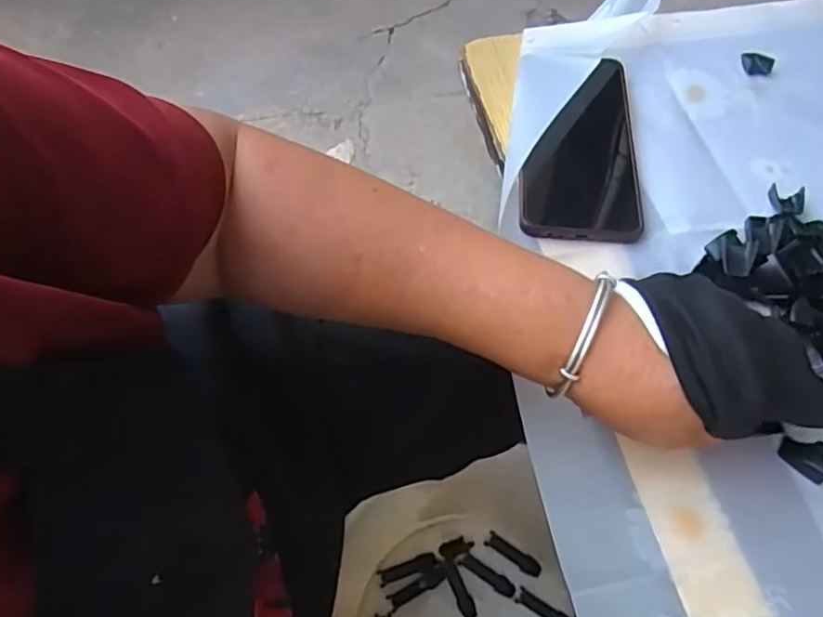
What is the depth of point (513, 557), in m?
0.736
